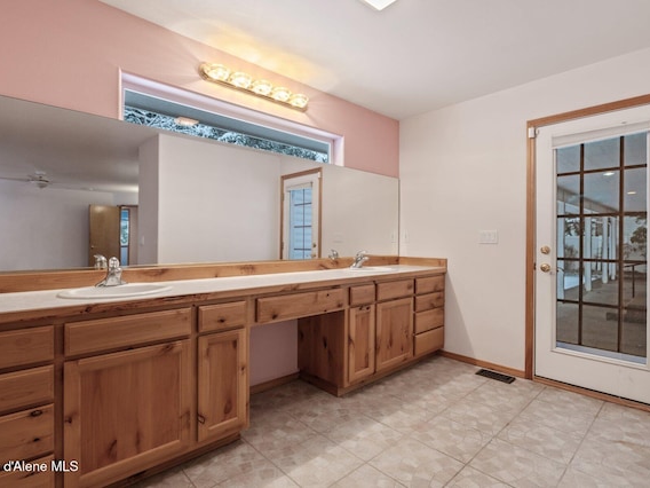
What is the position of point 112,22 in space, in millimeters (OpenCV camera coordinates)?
(-1106, -1154, 1830)

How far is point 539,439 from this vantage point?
1.86m

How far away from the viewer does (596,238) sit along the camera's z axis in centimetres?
240

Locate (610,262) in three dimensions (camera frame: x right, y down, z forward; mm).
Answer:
(1934, 129, 2354)

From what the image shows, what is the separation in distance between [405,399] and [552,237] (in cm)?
160

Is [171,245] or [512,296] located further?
[512,296]

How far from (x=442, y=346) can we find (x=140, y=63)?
3095 millimetres

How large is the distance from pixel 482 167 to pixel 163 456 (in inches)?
115

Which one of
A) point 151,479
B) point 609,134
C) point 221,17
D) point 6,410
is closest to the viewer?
point 6,410

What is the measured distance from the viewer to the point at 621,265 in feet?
7.58

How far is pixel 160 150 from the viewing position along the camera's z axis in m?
2.04

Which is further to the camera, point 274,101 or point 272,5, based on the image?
point 274,101

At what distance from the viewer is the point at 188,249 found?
2.10m

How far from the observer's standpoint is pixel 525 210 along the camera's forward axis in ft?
8.81

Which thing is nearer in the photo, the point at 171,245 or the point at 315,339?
the point at 171,245

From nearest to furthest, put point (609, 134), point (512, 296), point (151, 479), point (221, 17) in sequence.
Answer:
point (151, 479) → point (221, 17) → point (609, 134) → point (512, 296)

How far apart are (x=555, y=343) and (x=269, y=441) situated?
2.16 metres

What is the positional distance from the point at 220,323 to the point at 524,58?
2.54 metres

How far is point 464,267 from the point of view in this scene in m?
3.04

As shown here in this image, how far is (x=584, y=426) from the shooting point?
199 centimetres

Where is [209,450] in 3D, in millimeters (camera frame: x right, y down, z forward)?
(-567, 1019, 1728)

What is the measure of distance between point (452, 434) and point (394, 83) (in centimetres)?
242

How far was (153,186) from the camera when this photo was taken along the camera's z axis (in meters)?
2.01
